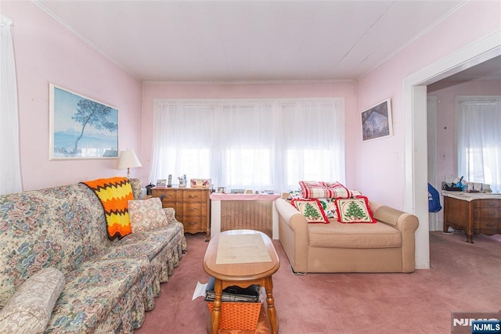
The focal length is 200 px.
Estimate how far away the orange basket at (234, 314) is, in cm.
141.1
